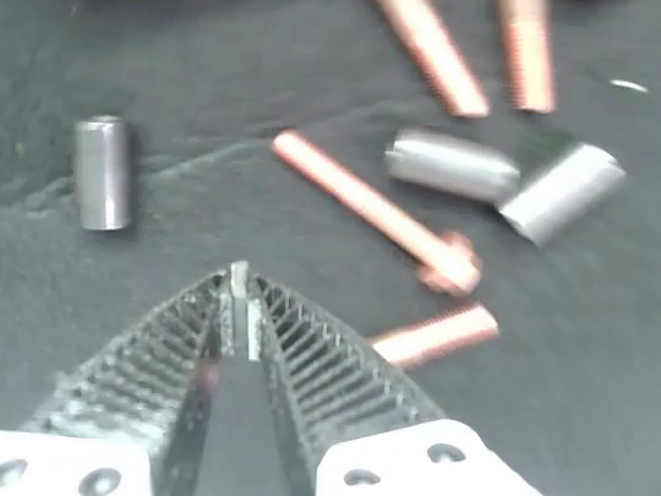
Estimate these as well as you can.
the loose sleeve span - 1.4 in
required jaw opening for the loose sleeve - 0.7 in
range to the bolt - 6.7 in
point-to-point distance the bolt at pixel [375, 210]–the loose sleeve at pixel [104, 172] - 3.3 in
